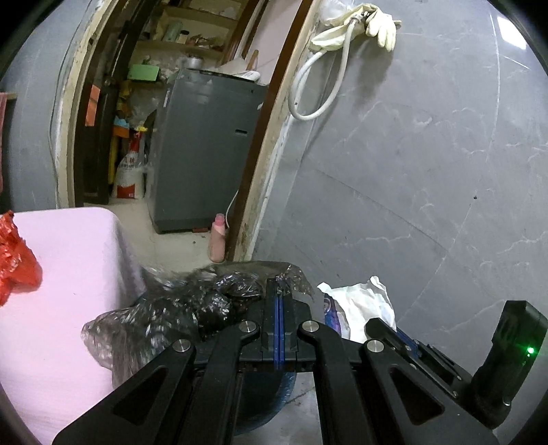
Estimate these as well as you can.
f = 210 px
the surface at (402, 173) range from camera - 451 millimeters
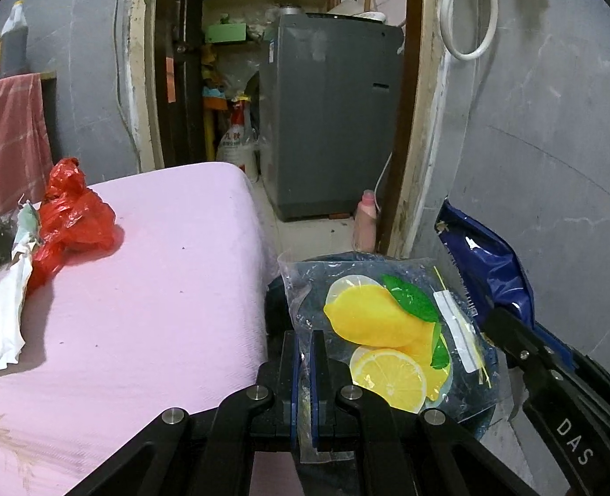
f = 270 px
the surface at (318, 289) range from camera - 146 millimeters
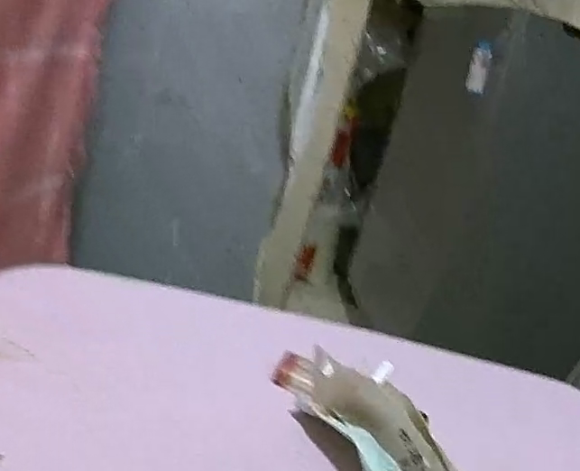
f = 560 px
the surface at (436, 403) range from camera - 289 millimeters
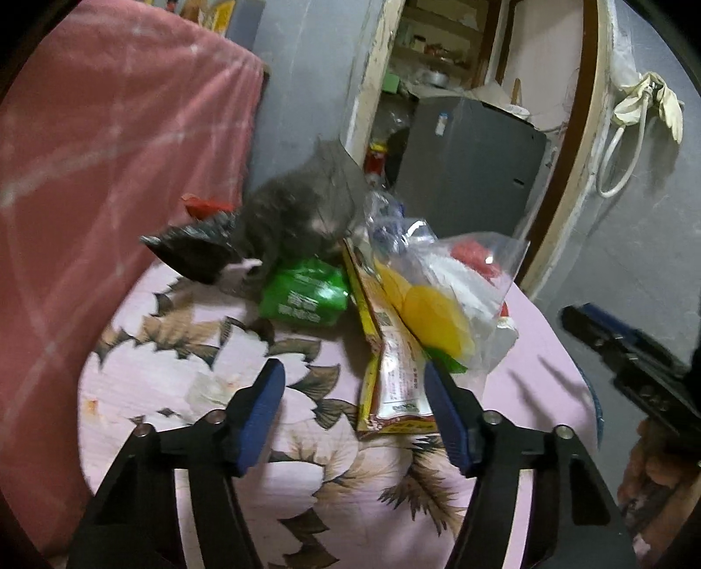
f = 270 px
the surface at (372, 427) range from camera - 118 millimeters
